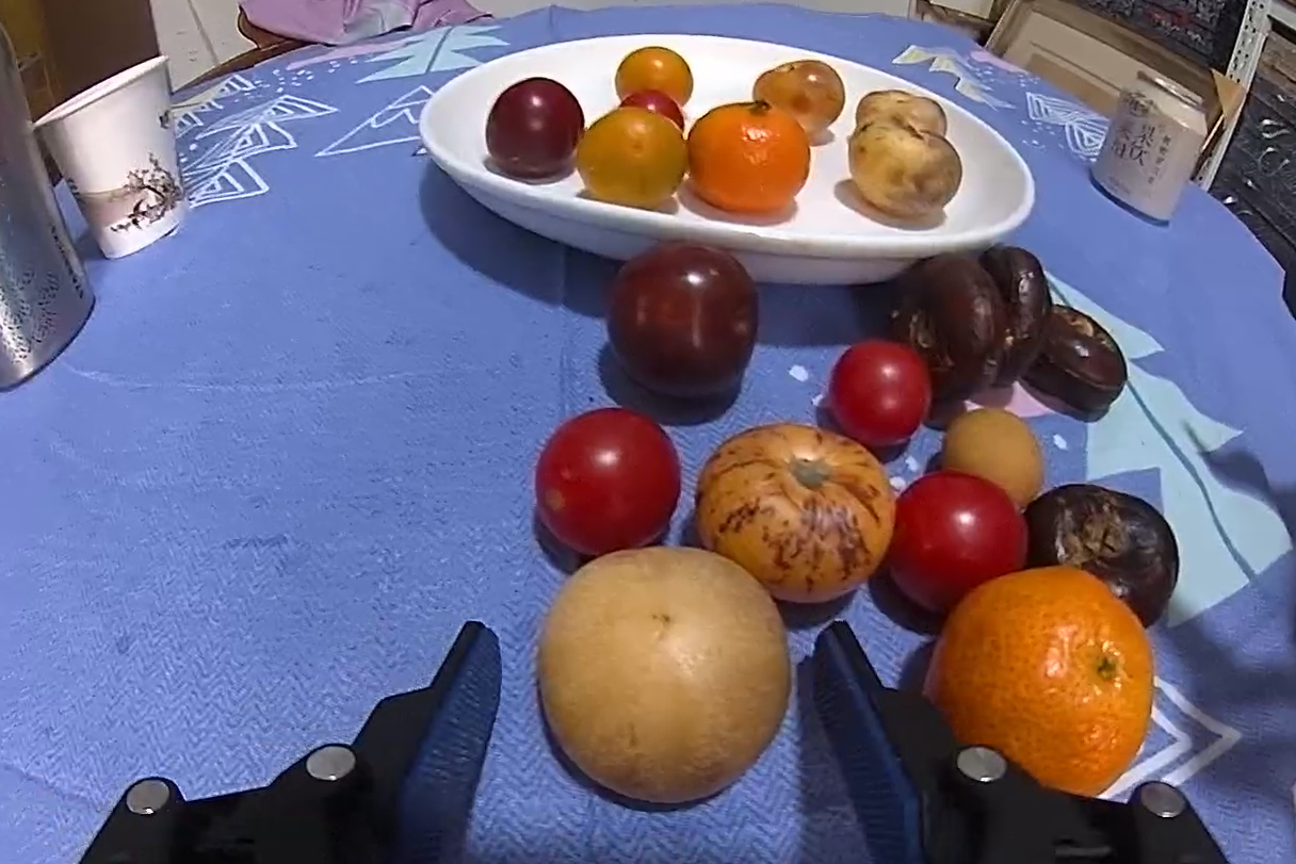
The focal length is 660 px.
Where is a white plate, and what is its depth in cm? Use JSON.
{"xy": [832, 235], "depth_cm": 16.0}
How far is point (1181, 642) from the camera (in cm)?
13.0
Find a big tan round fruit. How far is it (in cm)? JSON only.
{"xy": [666, 673], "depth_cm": 9.4}
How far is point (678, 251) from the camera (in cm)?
15.4
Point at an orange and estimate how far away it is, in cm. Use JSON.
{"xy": [1039, 668], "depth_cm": 8.9}
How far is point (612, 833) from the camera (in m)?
0.104
